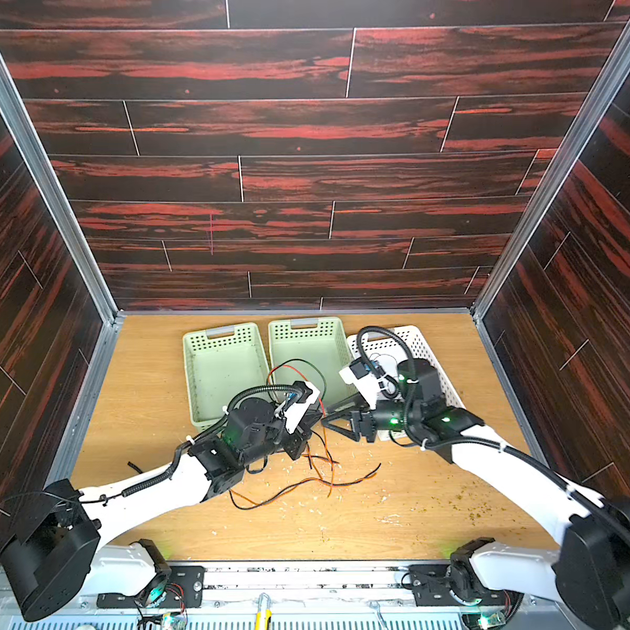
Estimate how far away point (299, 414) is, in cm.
67.5
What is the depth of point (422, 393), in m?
0.634
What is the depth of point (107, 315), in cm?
123.7
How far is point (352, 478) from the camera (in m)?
0.899
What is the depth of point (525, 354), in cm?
102.7
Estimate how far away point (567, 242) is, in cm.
88.0
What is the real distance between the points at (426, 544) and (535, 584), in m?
0.296
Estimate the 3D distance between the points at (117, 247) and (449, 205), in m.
0.879
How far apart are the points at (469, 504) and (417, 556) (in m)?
0.172
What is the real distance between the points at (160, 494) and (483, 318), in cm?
115.1
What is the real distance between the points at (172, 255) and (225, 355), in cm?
31.7
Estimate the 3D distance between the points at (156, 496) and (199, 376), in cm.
58.9
